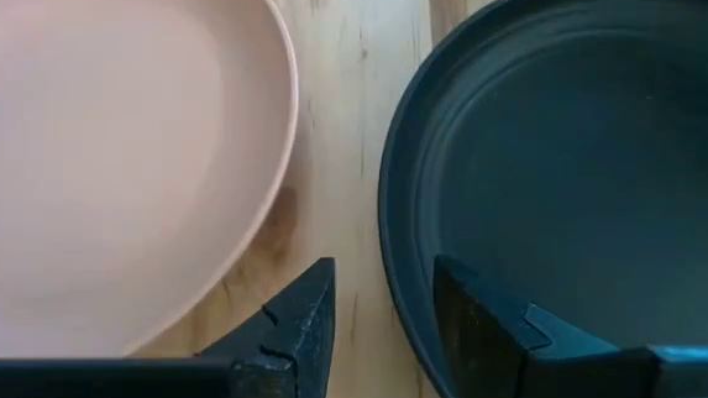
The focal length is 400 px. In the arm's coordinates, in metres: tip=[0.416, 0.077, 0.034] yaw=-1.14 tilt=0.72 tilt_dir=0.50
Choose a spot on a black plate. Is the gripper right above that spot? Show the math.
Black plate: at (557, 165)
Going straight down, the gripper lands at: (385, 282)
Error right in the picture ≈ 0.070 m
Error up in the picture ≈ 0.048 m
Picture right, in the arm's axes = (cos(yaw), sin(yaw)) = (cos(-1.14), sin(-1.14)) = (0.418, -0.909)
Picture up, in the arm's axes = (-sin(yaw), cos(yaw)) = (0.909, 0.418)
Move = error right × picture right + error up × picture up = 0.070 × (0.418, -0.909) + 0.048 × (0.909, 0.418) = (0.073, -0.044) m
Goal = tip + move = (0.416, 0.077) + (0.073, -0.044) = (0.489, 0.033) m
Distance to move = √(0.073² + (-0.044)²) = 0.085 m
Lined up (within 0.02 m)? 0.085 ≥ 0.02, so no
